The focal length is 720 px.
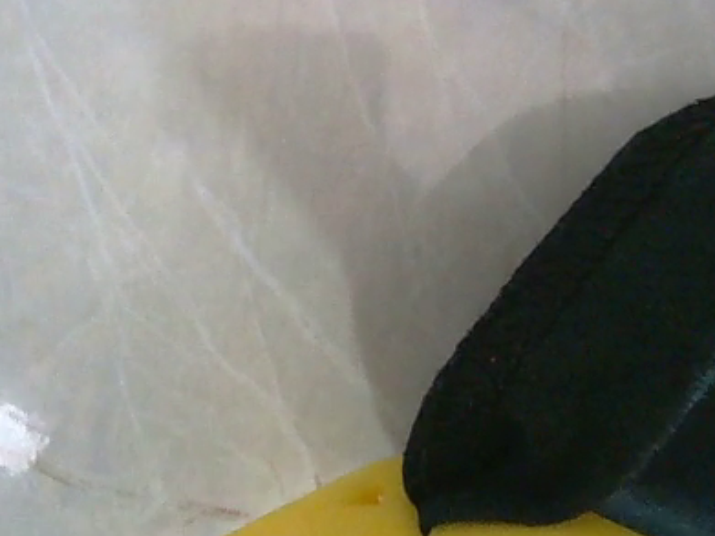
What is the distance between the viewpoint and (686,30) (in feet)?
0.323

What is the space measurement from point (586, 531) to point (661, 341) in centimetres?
2.1

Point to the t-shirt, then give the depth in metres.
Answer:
[706,319], 0.061 metres

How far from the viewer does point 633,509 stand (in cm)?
10.4

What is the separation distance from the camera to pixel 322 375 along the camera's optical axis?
0.104m

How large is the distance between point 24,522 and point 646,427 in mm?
84

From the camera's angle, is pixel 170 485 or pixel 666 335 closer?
pixel 666 335

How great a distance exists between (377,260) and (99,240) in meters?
0.037

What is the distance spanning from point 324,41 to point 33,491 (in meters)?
0.072

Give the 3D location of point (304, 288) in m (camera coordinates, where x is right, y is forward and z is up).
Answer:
(-0.007, 0.100, -0.003)

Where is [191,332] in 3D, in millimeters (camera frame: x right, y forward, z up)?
(-22, 100, -9)

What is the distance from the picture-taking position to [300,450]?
0.105 m

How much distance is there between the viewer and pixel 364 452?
0.107 m

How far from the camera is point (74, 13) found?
0.090 m

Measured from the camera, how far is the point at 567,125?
100 mm

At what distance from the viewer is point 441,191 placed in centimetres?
10.0

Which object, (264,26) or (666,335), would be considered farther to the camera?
(264,26)
